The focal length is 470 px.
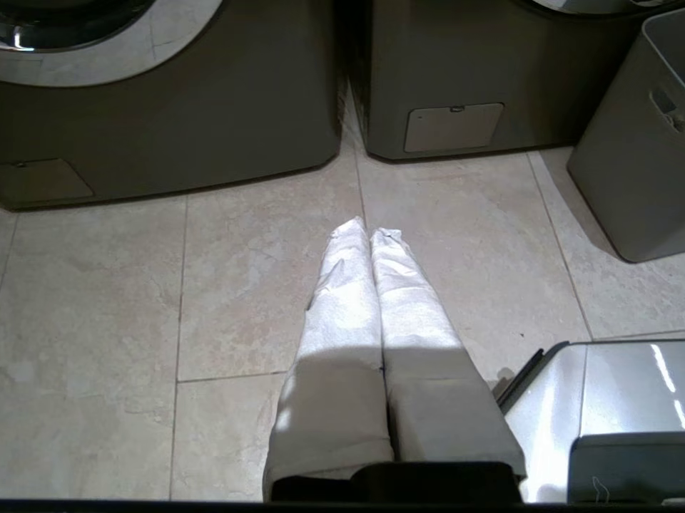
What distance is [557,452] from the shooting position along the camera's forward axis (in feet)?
1.440

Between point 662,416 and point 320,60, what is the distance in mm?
610

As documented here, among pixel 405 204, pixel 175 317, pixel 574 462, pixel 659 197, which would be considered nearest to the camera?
pixel 574 462

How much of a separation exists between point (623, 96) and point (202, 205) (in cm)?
72.5

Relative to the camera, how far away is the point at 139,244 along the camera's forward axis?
2.803 feet

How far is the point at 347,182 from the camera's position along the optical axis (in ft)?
2.962

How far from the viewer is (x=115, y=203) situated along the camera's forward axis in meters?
0.900

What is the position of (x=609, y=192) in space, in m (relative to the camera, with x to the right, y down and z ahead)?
(0.443, -0.107, 0.789)

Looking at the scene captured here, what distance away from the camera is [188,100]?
692mm

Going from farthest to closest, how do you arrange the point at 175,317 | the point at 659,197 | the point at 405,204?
1. the point at 405,204
2. the point at 175,317
3. the point at 659,197

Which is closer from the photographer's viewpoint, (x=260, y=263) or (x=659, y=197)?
(x=659, y=197)

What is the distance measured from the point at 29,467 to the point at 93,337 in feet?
0.691

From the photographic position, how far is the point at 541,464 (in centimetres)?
43.5

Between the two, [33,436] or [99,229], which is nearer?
[33,436]

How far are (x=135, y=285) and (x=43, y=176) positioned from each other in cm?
24.9

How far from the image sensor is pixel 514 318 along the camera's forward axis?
0.766m

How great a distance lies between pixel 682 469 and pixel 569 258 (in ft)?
1.410

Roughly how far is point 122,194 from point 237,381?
426 mm

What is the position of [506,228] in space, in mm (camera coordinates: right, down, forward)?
(293, -51, 844)

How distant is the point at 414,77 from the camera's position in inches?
28.55

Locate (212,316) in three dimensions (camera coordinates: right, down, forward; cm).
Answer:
(-22.2, 10.2, 78.2)

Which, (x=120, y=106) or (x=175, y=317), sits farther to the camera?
(x=175, y=317)

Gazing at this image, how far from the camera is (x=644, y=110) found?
0.662m
